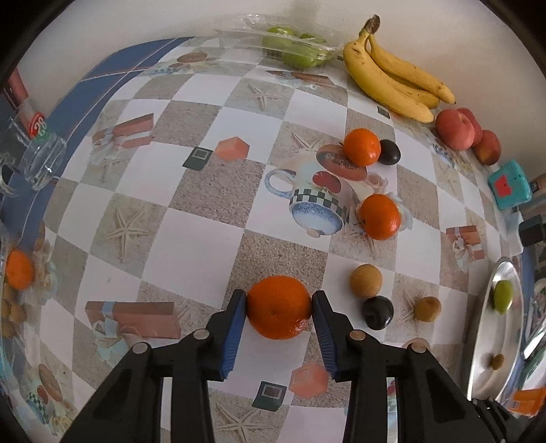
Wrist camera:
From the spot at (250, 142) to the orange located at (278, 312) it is 15 cm.
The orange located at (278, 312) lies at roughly 11 cm from the camera.
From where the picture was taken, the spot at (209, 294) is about 14 cm away.
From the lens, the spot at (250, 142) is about 18 cm away.
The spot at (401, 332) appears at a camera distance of 15 cm.
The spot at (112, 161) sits 16 cm from the camera.
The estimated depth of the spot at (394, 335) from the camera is 15 cm.
